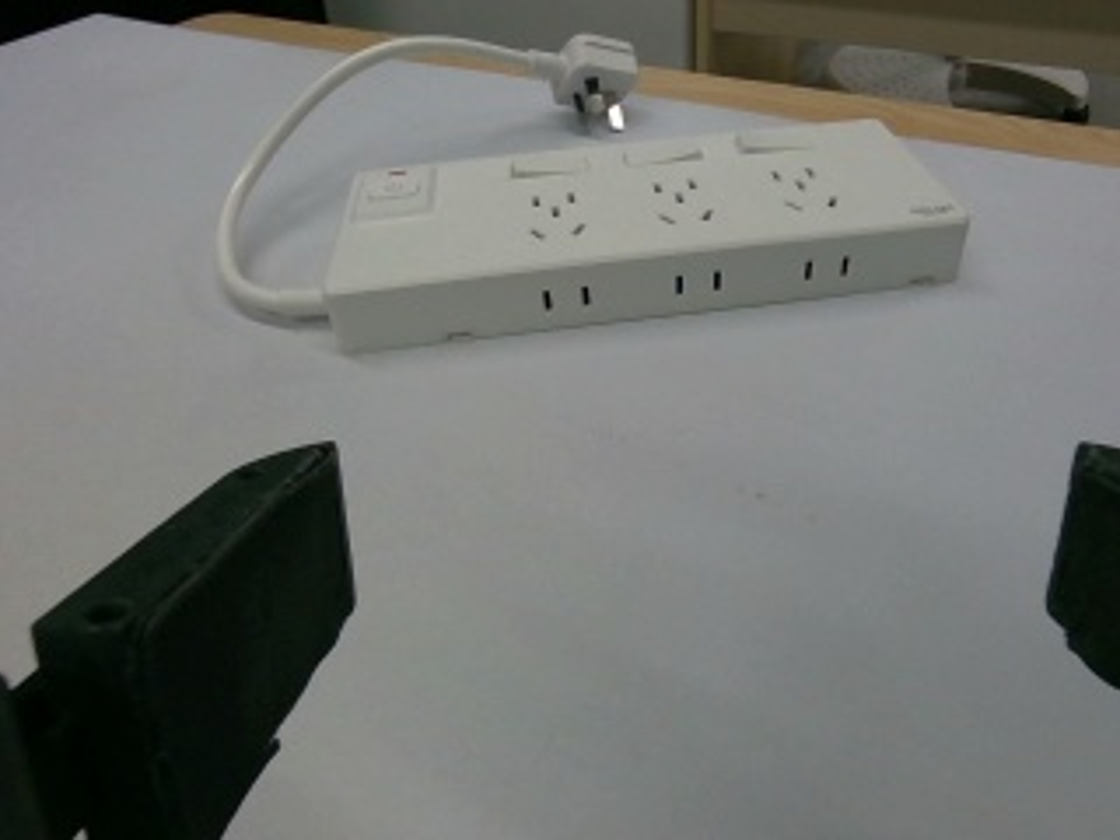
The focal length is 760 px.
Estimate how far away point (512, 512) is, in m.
0.199
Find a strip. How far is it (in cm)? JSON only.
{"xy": [642, 239], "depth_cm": 25.0}
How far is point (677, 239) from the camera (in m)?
0.249
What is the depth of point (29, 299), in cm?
28.7
